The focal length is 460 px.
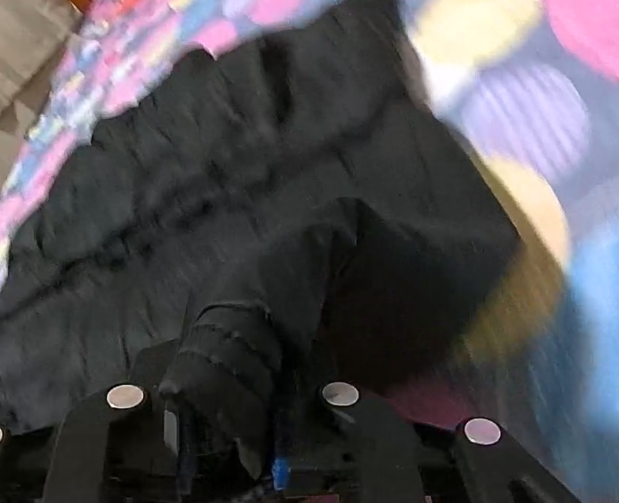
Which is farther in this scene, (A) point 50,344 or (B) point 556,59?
(A) point 50,344

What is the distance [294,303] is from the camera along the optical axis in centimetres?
9.6

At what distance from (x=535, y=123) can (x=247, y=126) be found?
214 millimetres

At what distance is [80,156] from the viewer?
53.1cm

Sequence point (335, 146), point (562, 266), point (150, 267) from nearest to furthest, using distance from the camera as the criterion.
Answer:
point (562, 266), point (335, 146), point (150, 267)

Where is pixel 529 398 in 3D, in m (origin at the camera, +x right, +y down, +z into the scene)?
(0.093, 0.063, 0.171)

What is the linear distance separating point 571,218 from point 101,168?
17.39 inches

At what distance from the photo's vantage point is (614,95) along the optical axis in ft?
0.641

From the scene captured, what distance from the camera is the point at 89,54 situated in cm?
122.0

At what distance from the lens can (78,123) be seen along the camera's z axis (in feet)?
2.671

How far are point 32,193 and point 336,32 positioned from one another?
0.700 m

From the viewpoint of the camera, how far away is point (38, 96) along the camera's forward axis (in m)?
1.972

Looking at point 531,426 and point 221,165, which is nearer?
point 531,426

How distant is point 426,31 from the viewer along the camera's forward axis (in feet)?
1.020

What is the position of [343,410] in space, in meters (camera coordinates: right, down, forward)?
(0.007, 0.028, 0.079)

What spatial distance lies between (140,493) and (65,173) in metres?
0.557

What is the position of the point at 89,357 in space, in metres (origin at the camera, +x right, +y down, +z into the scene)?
(-0.160, 0.083, 0.313)

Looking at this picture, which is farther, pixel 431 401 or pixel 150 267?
pixel 150 267

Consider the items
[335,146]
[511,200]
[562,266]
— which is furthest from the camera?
[335,146]

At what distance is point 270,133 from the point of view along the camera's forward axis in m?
0.327

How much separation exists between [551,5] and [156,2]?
3.527ft

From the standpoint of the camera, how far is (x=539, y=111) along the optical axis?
8.80 inches

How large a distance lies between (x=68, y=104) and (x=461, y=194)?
1.075m
